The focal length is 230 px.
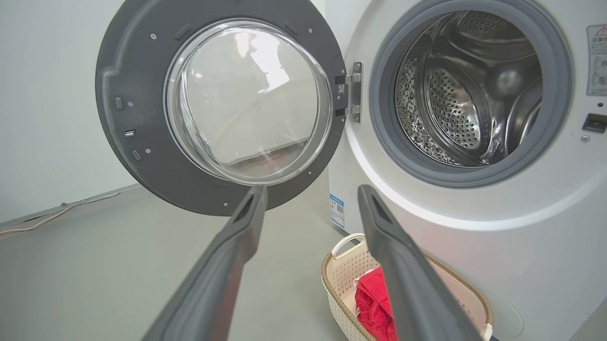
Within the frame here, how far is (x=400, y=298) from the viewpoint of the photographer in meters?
0.07

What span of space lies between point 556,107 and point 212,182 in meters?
0.52

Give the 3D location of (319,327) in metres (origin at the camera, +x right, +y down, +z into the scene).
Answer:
(0.036, 0.309, 0.520)

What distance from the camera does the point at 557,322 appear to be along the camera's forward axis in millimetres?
343

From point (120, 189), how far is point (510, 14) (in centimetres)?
138.2

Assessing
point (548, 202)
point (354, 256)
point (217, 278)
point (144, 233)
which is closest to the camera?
point (217, 278)

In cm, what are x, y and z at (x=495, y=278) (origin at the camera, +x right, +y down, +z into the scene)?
(33.9, 15.6, 39.8)

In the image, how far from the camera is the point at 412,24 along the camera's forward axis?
0.38m

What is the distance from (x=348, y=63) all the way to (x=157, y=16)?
13.85 inches

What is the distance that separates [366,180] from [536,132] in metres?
0.31

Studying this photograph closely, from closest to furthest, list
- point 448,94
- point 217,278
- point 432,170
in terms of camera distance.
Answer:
point 217,278
point 432,170
point 448,94

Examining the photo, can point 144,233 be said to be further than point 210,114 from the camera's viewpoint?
Yes

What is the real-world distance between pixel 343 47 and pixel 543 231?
1.540 feet

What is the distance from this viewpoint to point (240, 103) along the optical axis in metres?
0.40

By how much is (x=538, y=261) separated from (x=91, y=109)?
1392 millimetres

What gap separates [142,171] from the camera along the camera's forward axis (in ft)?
1.17

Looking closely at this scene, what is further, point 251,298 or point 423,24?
point 251,298

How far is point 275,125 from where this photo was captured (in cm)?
44.7

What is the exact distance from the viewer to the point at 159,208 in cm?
100.0

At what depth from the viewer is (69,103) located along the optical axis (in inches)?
33.25

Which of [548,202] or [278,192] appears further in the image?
[278,192]

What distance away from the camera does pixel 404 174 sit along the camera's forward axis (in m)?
0.49

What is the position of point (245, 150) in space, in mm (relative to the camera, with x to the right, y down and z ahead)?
(-107, -73, 432)
